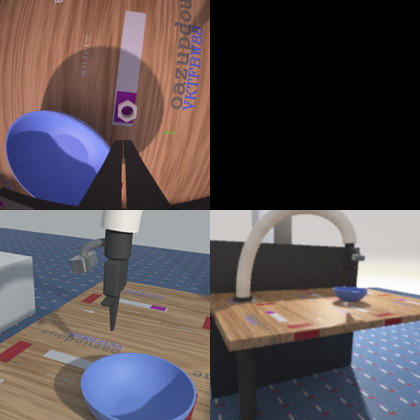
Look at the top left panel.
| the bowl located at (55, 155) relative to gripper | left 0.117 m, then down 0.077 m, then forward 0.089 m |
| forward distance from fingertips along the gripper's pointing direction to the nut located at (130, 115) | 0.087 m |
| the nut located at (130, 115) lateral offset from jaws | right 0.011 m |
